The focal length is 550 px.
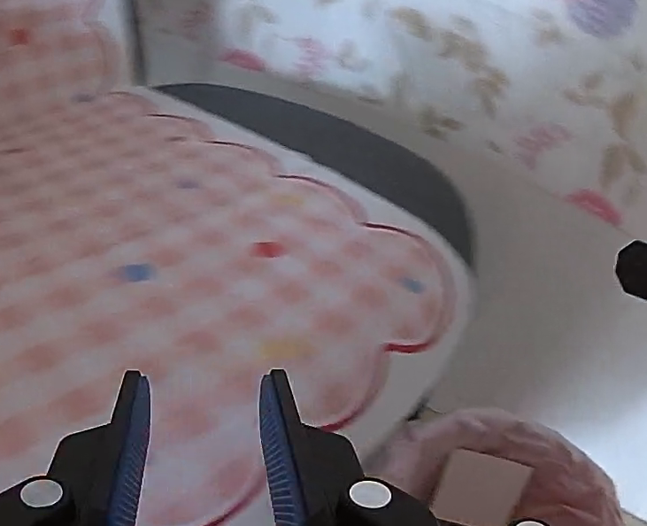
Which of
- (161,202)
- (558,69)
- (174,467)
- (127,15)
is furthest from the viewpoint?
(558,69)

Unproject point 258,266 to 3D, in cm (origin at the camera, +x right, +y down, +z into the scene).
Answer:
(-3.4, 0.2, 28.5)

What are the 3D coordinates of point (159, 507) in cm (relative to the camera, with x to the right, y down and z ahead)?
(-5.4, 8.7, 17.3)

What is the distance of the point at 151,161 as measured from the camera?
359mm

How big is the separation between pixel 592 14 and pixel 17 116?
589 mm

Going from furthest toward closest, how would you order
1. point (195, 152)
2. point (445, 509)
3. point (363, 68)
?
point (363, 68) → point (445, 509) → point (195, 152)

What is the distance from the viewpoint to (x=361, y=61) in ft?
2.139

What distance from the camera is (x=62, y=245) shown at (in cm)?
26.0

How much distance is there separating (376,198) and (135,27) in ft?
0.974

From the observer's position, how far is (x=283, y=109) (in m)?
0.464

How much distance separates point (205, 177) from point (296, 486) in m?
0.292

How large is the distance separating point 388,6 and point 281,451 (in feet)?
2.026

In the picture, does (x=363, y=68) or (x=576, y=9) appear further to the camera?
(x=363, y=68)

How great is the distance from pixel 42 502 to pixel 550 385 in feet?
2.581

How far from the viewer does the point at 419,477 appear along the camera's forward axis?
478 mm

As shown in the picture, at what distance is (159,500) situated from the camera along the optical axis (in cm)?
17.3

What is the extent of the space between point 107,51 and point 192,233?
0.860ft

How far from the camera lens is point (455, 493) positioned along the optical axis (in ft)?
1.659

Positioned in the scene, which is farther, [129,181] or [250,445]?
[129,181]

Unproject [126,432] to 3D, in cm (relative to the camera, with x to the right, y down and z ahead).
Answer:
(-3.5, 3.1, 9.1)

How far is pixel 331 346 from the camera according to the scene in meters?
0.252

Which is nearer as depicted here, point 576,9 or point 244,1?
point 576,9

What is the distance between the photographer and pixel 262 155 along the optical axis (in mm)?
388
